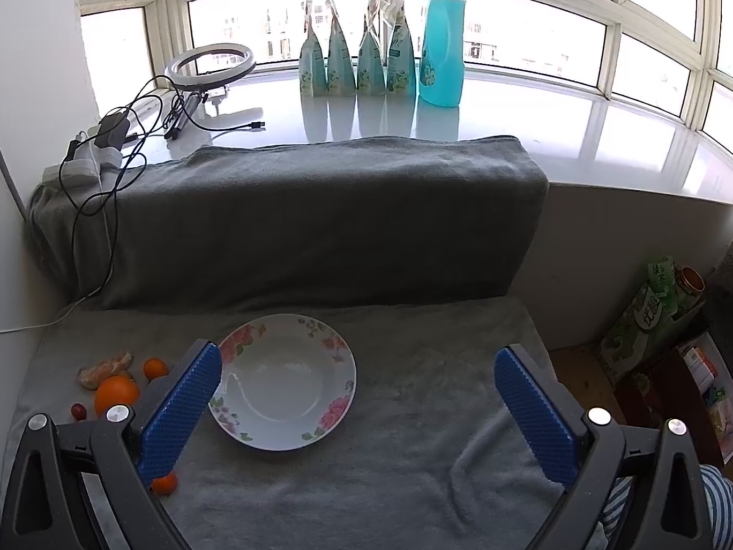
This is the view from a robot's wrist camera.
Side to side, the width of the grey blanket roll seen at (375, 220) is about 22 cm.
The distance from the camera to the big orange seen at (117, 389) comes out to 30 cm.
